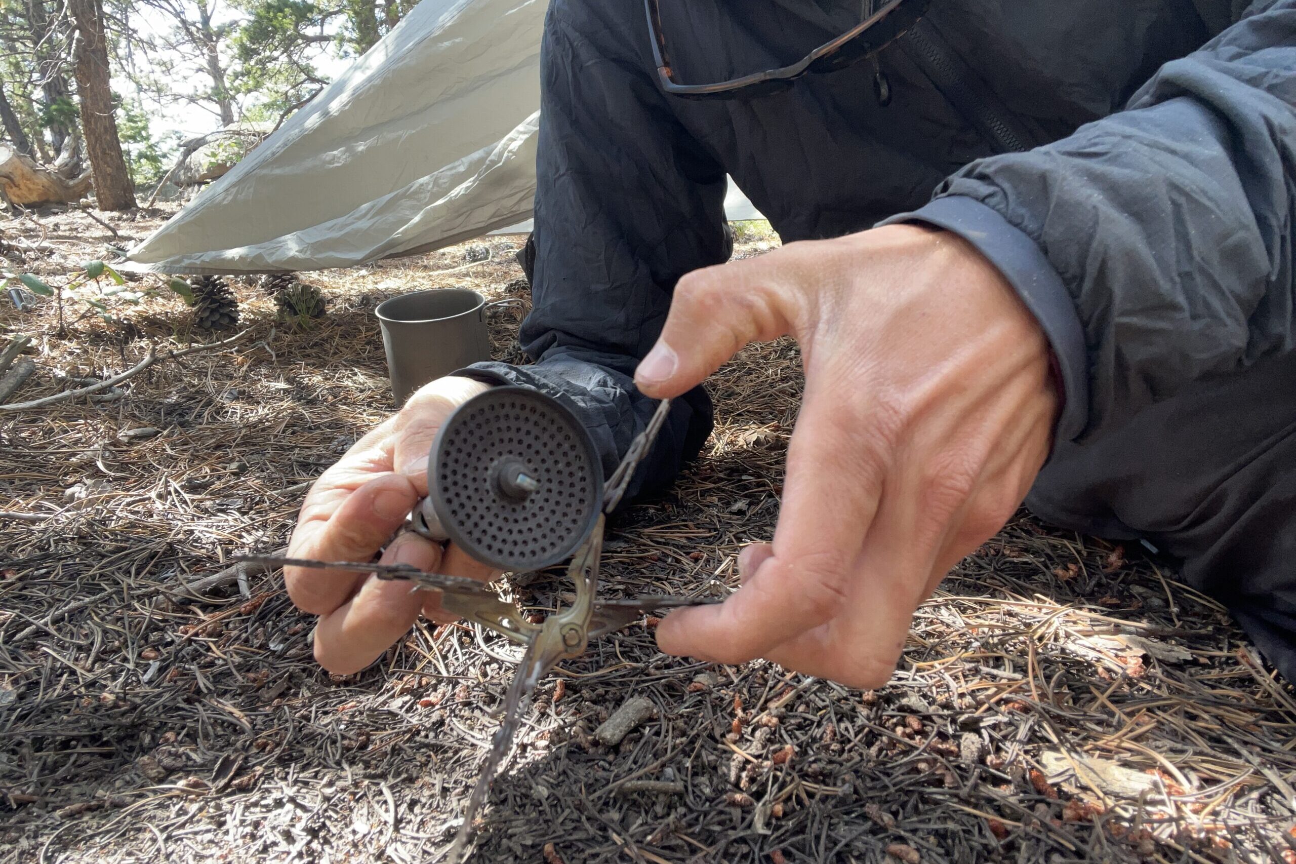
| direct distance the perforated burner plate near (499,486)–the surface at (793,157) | 0.293 meters |
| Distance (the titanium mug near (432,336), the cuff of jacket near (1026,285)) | 0.496 meters |
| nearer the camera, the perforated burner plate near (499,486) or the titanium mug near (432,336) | The perforated burner plate |
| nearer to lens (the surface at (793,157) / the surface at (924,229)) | The surface at (924,229) |
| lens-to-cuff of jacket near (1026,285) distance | 0.251 meters |
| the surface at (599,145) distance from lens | 0.510 meters |
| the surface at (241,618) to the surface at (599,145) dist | 0.314 meters |
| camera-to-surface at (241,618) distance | 0.439 meters |
